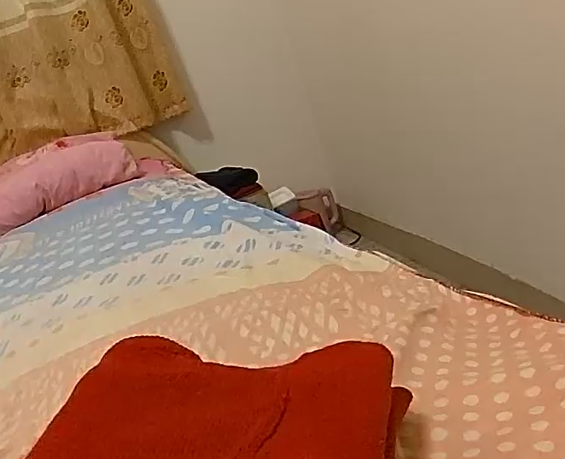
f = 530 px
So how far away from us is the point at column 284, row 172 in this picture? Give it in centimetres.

225 centimetres.

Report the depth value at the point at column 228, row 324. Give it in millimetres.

494 millimetres.

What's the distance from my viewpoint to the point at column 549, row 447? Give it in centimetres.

23 centimetres.

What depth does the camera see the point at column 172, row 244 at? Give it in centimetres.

77 centimetres.

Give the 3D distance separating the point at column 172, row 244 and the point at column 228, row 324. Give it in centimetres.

31 centimetres.

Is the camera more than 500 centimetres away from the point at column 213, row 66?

No.

